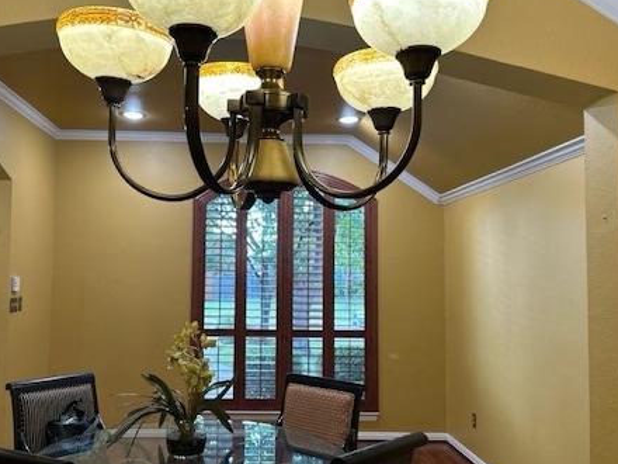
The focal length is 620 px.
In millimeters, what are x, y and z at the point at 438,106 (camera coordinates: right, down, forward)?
(769, -749, 3766)

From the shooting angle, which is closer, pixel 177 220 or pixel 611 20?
pixel 611 20

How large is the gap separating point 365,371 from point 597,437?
362 centimetres

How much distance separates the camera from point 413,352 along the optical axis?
5.66 m

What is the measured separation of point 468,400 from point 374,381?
841mm

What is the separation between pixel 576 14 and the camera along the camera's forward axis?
6.61 ft

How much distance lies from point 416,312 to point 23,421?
12.0ft

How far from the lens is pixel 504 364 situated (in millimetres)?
4429

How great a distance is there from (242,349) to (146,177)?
5.73 ft

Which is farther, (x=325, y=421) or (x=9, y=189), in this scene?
(x=9, y=189)

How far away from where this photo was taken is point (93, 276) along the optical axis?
17.6ft

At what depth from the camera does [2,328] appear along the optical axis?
13.6ft

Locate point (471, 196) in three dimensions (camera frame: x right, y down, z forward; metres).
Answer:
(1.29, -0.29, 5.08)

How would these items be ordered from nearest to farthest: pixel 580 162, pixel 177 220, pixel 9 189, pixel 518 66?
pixel 518 66
pixel 580 162
pixel 9 189
pixel 177 220

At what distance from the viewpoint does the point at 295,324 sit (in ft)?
18.2

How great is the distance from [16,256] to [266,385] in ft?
7.87

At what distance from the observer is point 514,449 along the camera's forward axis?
14.0 feet

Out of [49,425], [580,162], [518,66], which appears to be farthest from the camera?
[580,162]

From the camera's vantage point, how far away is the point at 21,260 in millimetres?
4463

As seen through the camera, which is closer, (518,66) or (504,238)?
(518,66)

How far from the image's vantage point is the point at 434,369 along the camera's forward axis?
5682mm

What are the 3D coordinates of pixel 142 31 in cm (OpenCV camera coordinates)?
(-41, -50, 151)

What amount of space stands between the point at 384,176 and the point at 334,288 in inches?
161
